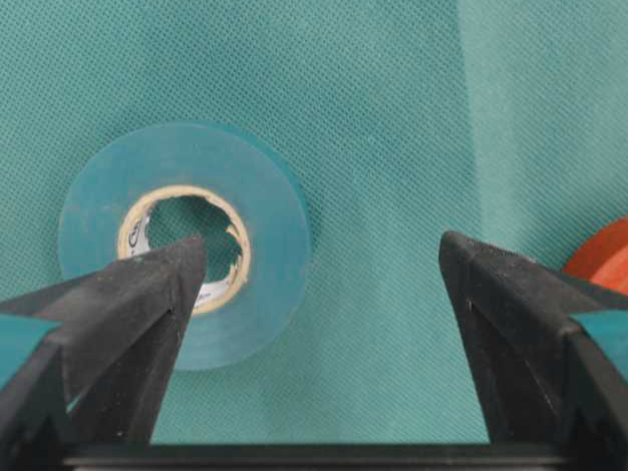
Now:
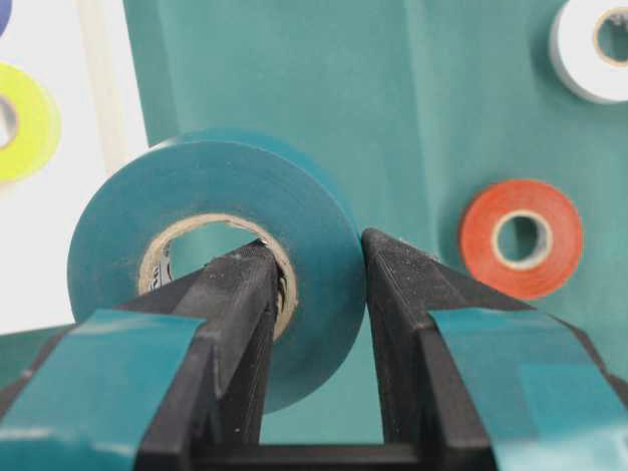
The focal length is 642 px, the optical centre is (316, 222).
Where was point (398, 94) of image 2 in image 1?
[420, 26]
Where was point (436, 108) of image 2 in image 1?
[504, 54]
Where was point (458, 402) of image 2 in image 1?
on the gripper
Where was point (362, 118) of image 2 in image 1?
[342, 82]
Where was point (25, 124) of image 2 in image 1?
out of view
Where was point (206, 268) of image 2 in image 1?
on the gripper
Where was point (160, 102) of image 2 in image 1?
out of view
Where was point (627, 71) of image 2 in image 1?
out of view
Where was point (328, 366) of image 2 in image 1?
moved
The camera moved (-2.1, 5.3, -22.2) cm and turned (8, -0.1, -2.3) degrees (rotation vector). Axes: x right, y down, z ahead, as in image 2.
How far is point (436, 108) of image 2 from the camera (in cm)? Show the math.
Same point in image 1: (504, 54)
Lens distortion: small
With the camera's turn undone = (504, 54) rotated by (-8, 0.1, 2.3) degrees = (505, 154)
Shift in x = 505 − 436 = 69 px
Pixels from centre = 505 − 316 = 189 px
Depth = (focal length × move right − pixels from centre × move ahead) / shift = (642 × (-2.1) − 189 × (-22.2)) / 69 = (-1348.2 − (-4195.8)) / 69 = 2847.6 / 69 = 41.3 cm
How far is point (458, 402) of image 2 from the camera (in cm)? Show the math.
Same point in image 1: it moves with the camera, so can't triangulate
Depth by eye ≈ 7.4 cm
